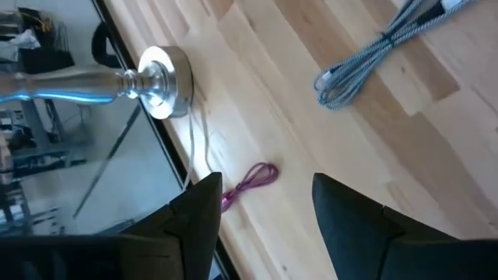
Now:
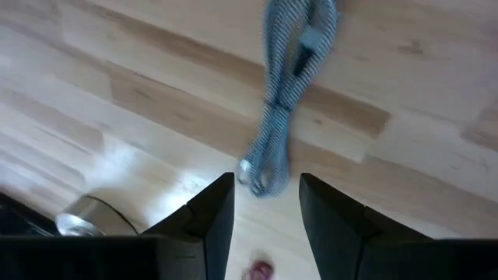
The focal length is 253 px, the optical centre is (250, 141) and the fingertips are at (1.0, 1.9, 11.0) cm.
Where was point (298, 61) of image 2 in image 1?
[427, 12]
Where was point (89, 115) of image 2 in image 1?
out of view
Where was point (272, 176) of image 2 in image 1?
[339, 94]
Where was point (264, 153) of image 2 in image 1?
[346, 74]
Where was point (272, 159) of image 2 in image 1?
[348, 81]
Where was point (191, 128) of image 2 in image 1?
[305, 30]
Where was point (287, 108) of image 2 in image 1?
[392, 43]
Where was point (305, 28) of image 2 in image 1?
out of view
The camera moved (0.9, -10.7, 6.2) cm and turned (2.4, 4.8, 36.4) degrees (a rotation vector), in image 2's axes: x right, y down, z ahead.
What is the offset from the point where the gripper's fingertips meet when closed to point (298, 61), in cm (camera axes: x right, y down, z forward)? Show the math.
In image 1: (427, 12)
Lens distortion: small
With the camera's turn undone = (427, 12) rotated by (-2.4, -4.8, -36.4) degrees = (296, -39)
Disparity in y = -39 - 61 = -100 px
Pixels from centre = -39 - 141 = -180 px
Depth = (focal length · move down - pixels from centre · move ahead) / disparity = (253 · (-10.7) - (-180) · 6.2) / (-100) = (-2707.1 - (-1116)) / (-100) = -1591.1 / (-100) = 15.9 cm
Right of the camera = (x - centre x) · depth / focal length = (298 - 250) · 15.9 / 253 = 3.0 cm
Down from the camera = (y - centre y) · depth / focal length = (61 - 141) · 15.9 / 253 = -5.0 cm
Offset = (right, down, depth) - fingertips = (3.0, -5.0, 15.9) - (1.0, 1.9, 11.0) = (2.0, -6.9, 4.9) cm
Would closing now pinch that exact spot? no
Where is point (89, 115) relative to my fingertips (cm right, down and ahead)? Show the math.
In image 1: out of view, so can't triangulate
Depth by eye ≈ 27.3 cm
Right of the camera ≈ -17.6 cm
Down from the camera ≈ -2.9 cm
Offset = (right, down, depth) - fingertips = (-17.6, -2.9, 27.3) - (1.0, 1.9, 11.0) = (-18.6, -4.8, 16.3) cm
Would closing now pinch that exact spot? no
